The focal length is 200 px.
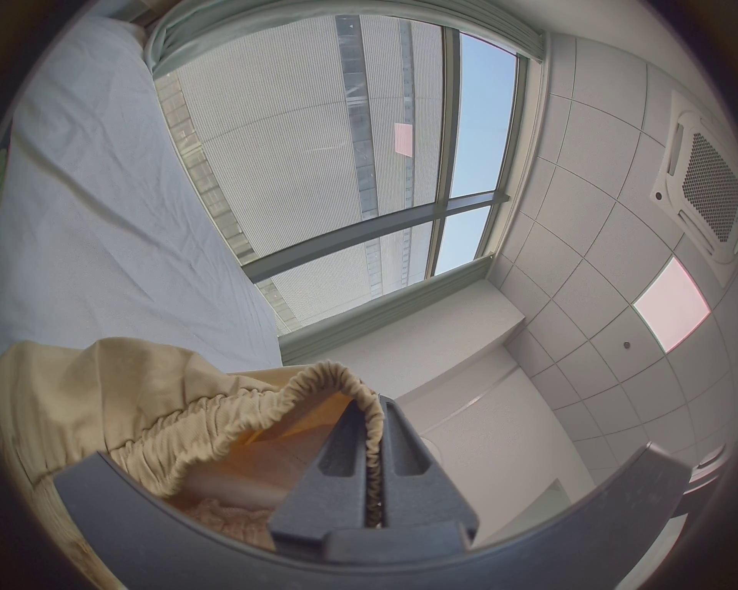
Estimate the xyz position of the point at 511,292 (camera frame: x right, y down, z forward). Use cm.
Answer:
(183.5, -4.4, 221.2)

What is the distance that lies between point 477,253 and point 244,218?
8.404 feet

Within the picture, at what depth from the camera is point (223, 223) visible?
3.323 feet

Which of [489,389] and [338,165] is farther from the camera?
[489,389]

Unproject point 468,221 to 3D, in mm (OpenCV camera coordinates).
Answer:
(1070, -783, 1900)

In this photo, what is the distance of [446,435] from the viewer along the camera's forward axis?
198.8 cm

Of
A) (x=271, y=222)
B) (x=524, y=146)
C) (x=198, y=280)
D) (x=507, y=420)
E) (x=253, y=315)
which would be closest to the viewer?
(x=198, y=280)

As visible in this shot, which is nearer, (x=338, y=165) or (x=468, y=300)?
(x=338, y=165)

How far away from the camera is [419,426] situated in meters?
2.078

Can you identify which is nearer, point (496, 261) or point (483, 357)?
point (496, 261)

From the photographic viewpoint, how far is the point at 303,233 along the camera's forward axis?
133.5cm

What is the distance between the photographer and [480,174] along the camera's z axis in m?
1.564

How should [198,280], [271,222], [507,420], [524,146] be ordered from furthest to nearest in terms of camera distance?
[507,420]
[524,146]
[271,222]
[198,280]

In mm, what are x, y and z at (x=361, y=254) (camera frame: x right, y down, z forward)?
(-48, -329, 1586)

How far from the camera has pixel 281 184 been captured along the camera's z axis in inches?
40.69

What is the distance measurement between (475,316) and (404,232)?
1379mm

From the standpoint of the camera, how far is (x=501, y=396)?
216.4cm

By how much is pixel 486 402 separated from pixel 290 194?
3030 mm

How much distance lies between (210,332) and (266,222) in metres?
0.835

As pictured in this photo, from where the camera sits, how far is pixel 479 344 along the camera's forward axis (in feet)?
6.540

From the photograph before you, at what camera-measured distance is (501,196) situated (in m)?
1.757

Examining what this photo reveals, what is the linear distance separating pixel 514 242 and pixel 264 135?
8.184ft

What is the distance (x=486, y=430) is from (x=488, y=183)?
2849mm
